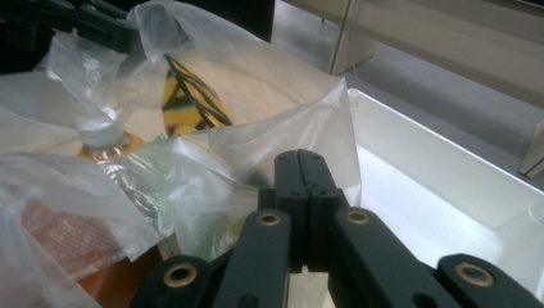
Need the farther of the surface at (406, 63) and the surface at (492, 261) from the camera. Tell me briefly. It would be the surface at (406, 63).
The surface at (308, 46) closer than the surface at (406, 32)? No
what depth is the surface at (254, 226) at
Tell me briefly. Approximately 2.7 inches.
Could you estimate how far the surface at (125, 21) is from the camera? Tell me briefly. Maybe 9.1 inches.
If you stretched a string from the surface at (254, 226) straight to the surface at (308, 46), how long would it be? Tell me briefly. Best guess: 89.5 inches.
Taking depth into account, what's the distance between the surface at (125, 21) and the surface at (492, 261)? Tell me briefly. Estimated: 18.8 inches.
